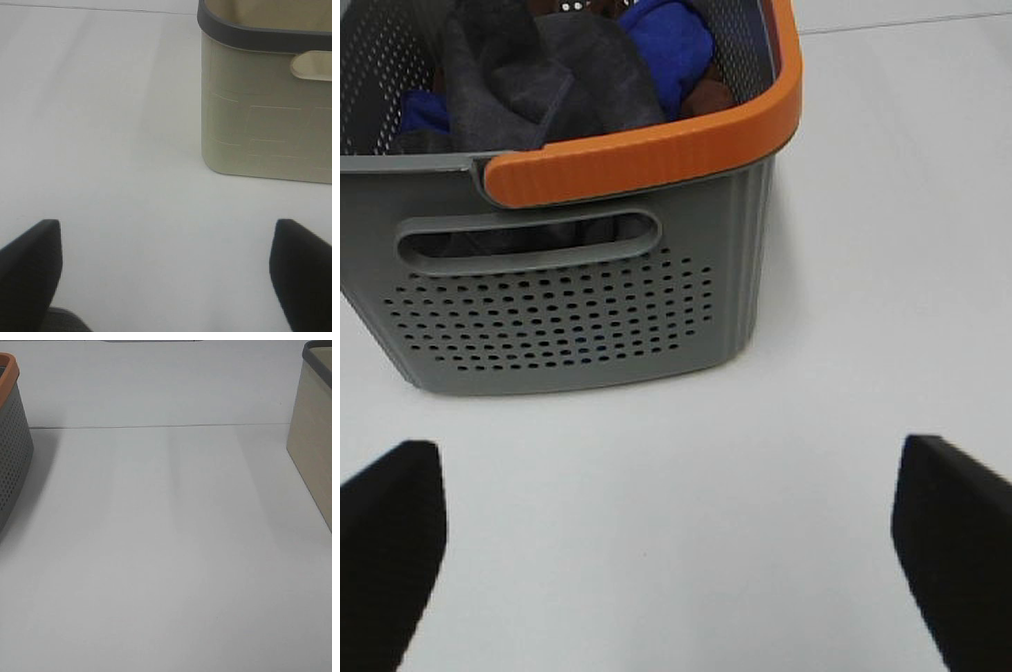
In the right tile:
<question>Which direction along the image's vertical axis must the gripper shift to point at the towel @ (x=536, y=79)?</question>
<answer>up</answer>
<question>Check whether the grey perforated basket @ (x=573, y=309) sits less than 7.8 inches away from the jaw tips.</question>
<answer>No.</answer>
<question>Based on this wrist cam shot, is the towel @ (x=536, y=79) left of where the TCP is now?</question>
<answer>Yes.</answer>
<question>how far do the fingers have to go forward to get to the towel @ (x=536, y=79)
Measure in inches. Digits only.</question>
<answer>16.4</answer>
